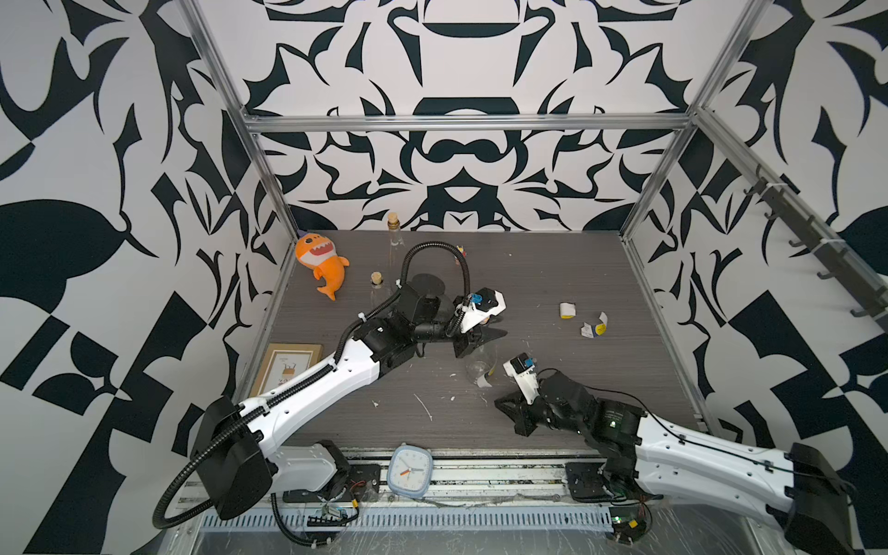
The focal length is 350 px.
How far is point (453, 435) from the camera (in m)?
0.82
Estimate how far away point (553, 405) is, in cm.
59.8
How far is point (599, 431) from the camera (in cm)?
58.5
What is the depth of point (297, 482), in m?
0.56
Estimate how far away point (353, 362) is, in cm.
50.4
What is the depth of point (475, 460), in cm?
80.3
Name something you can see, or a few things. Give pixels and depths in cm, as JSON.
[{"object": "small clear bottle with cork", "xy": [377, 278], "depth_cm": 76.5}, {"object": "green circuit board", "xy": [629, 523], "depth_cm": 71.9}, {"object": "white slotted cable duct", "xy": [535, 519], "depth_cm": 72.1}, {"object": "orange shark plush toy", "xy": [326, 265], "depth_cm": 106.1}]
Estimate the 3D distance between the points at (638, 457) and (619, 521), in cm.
28.0
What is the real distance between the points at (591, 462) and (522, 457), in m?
0.15
